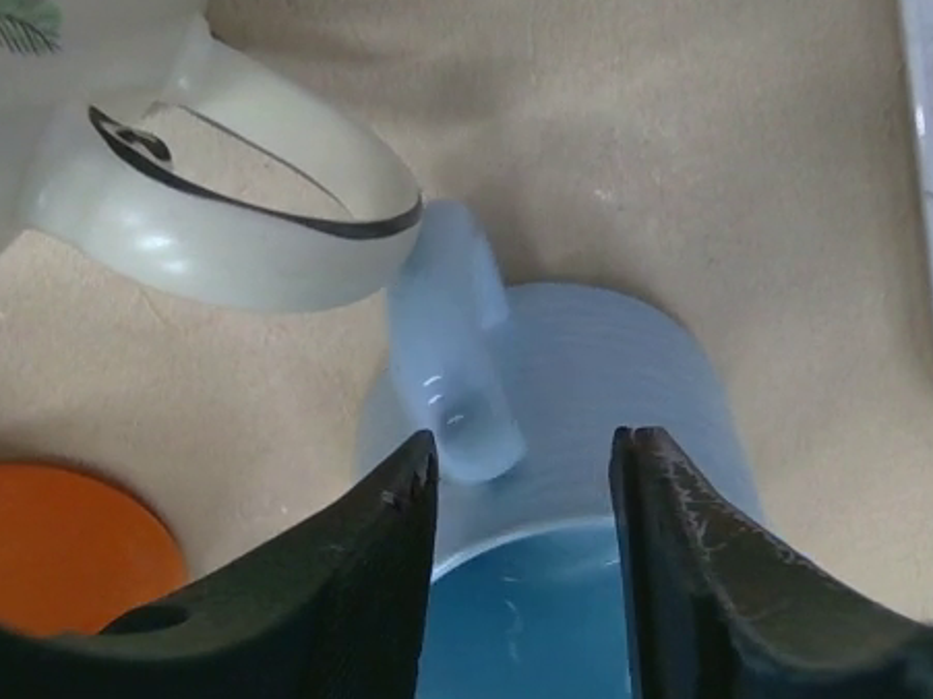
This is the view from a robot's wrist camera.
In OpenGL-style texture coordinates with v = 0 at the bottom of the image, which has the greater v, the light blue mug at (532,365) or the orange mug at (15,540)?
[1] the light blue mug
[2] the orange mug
1
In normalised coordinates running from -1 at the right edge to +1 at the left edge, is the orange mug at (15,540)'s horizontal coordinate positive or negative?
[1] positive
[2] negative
1
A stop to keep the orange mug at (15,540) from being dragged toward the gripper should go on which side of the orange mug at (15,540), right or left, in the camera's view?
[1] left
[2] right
2
